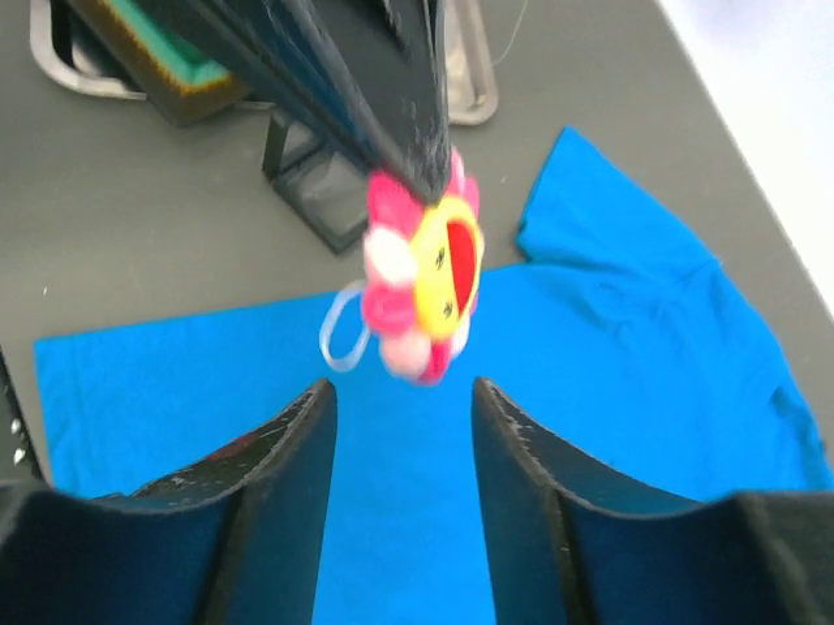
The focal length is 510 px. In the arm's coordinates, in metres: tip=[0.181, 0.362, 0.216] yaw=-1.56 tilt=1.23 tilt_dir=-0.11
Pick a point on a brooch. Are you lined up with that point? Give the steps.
Brooch: at (424, 280)
Spot straight below the gripper: (404, 386)
Gap right in the picture ≈ -0.003 m
Gap up in the picture ≈ 0.024 m
Picture right, in the arm's axes = (cos(yaw), sin(yaw)) = (cos(-1.56), sin(-1.56)) = (0.011, -1.000)
Picture up, in the arm's axes = (-sin(yaw), cos(yaw)) = (1.000, 0.011)
Move = gap right × picture right + gap up × picture up = -0.003 × (0.011, -1.000) + 0.024 × (1.000, 0.011) = (0.024, 0.003) m
Goal = tip + move = (0.181, 0.362) + (0.024, 0.003) = (0.205, 0.365) m
Length of the move = √(0.024² + 0.003²) = 0.024 m
Lined up (within 0.02 m)? 0.024 ≥ 0.02, so no
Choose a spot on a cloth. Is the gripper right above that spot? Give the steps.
Cloth: at (626, 326)
Spot straight below the gripper: (404, 386)
Gap right in the picture ≈ 0.265 m
Gap up in the picture ≈ 0.109 m
Picture right, in the arm's axes = (cos(yaw), sin(yaw)) = (cos(-1.56), sin(-1.56)) = (0.011, -1.000)
Picture up, in the arm's axes = (-sin(yaw), cos(yaw)) = (1.000, 0.011)
Move = gap right × picture right + gap up × picture up = 0.265 × (0.011, -1.000) + 0.109 × (1.000, 0.011) = (0.112, -0.264) m
Goal = tip + move = (0.181, 0.362) + (0.112, -0.264) = (0.293, 0.098) m
Length of the move = √(0.112² + (-0.264)²) = 0.287 m
Lined up (within 0.02 m)? 0.287 ≥ 0.02, so no
